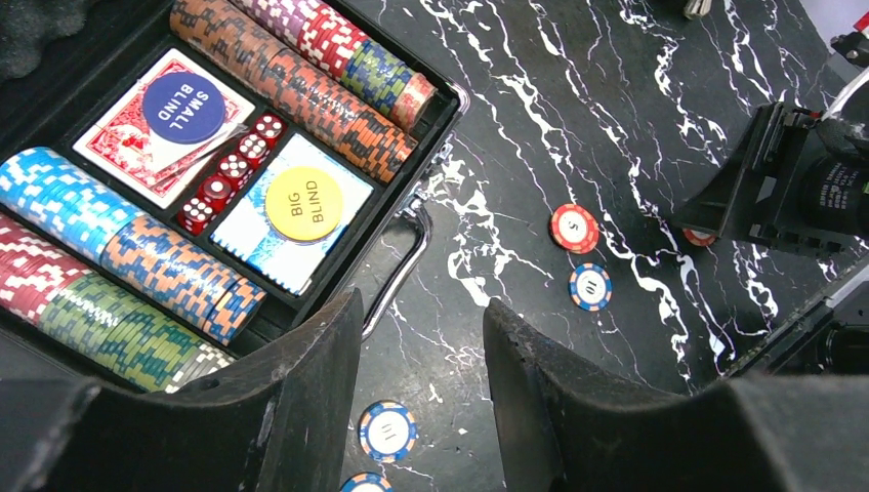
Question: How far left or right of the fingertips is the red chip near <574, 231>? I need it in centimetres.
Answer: 12.7 right

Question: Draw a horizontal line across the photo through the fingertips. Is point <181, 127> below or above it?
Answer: Above

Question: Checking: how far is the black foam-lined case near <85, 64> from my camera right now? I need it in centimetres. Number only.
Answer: 26.1

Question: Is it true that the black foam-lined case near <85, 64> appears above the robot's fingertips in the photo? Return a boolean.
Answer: True

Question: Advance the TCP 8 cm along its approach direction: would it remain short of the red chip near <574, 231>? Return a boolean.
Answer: True

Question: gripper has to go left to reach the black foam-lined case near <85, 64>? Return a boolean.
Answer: True

